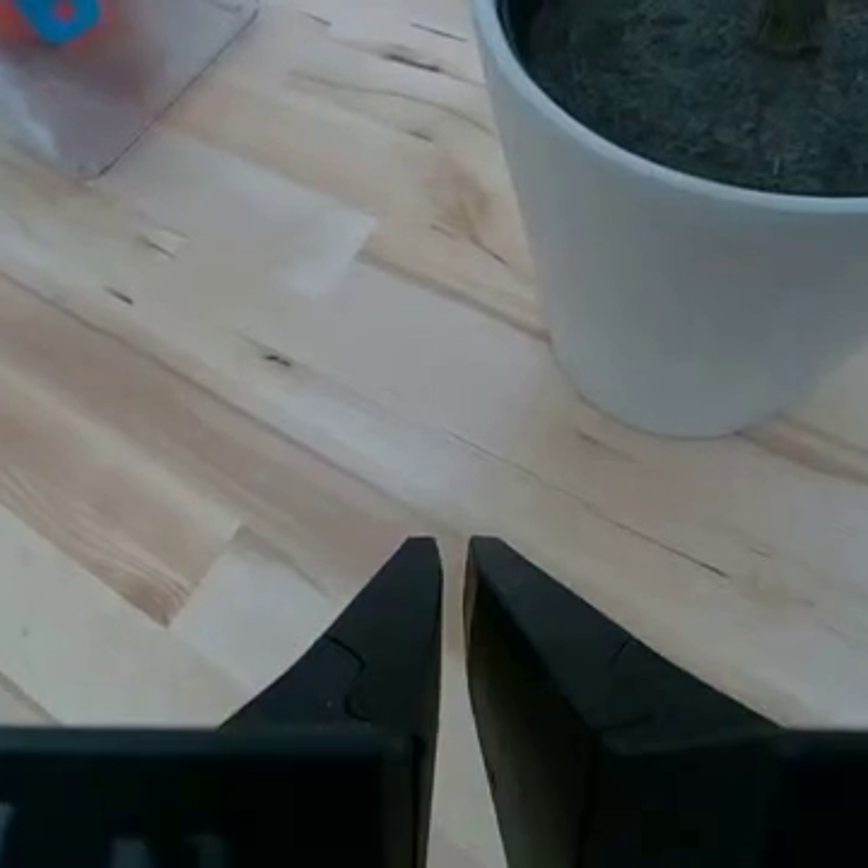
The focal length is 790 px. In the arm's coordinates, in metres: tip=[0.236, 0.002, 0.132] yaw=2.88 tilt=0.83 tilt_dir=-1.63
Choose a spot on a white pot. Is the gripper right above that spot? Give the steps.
White pot: pixel (722, 285)
Going straight down, the gripper lands at: (517, 702)
Error right in the image ≈ 0.053 m
Error up in the image ≈ 0.068 m
Image right, in the arm's axes = (cos(yaw), sin(yaw)) = (cos(2.88), sin(2.88)) = (-0.966, 0.259)
Image up, in the arm's axes = (-sin(yaw), cos(yaw)) = (-0.259, -0.966)
Move = error right * image right + error up * image up = 0.053 * (-0.966, 0.259) + 0.068 * (-0.259, -0.966) = (-0.069, -0.052) m
New position = tip + move = (0.236, 0.002) + (-0.069, -0.052) = (0.167, -0.050) m
Length of the move = sqrt((-0.069)^2 + (-0.052)^2) = 0.086 m
Lined up (within 0.02 m)? 0.086 >= 0.02, so no
